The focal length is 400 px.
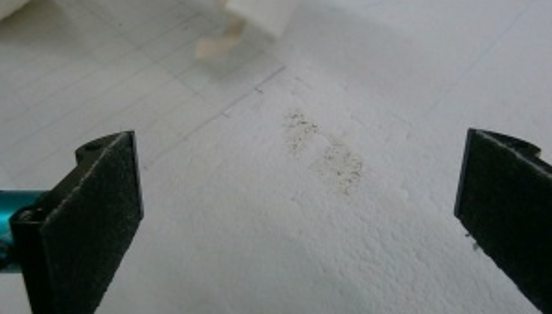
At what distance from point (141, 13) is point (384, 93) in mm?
167

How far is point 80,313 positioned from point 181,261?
0.086 metres

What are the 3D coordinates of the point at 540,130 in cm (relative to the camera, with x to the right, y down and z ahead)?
(12.4, -1.3, 19.4)

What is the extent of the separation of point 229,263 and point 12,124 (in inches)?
5.54

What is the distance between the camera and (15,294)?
14.4 centimetres

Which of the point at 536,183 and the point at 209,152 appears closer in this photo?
the point at 536,183

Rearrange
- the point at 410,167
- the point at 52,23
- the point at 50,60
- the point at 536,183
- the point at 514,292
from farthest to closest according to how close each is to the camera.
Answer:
the point at 52,23, the point at 50,60, the point at 410,167, the point at 514,292, the point at 536,183

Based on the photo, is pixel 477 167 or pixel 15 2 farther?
pixel 15 2

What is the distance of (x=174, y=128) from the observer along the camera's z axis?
0.198 metres

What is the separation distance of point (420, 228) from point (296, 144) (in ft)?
0.210

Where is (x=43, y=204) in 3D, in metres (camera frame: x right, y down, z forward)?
(-0.040, 0.008, 0.068)

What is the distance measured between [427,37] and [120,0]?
204 mm

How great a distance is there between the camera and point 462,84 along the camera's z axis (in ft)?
0.700

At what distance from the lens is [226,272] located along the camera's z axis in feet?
0.504

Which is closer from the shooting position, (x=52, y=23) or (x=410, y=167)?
(x=410, y=167)

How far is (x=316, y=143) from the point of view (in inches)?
7.51

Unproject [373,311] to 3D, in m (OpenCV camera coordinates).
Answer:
(0.034, 0.054, 0.145)

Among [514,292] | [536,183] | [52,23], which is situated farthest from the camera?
[52,23]

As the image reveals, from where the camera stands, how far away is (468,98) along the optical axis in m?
0.207

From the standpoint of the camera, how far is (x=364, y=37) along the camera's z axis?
0.238 meters

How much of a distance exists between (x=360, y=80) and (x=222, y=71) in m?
0.076

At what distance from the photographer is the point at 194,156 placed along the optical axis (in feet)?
0.614

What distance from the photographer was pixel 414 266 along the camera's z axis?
0.154 m
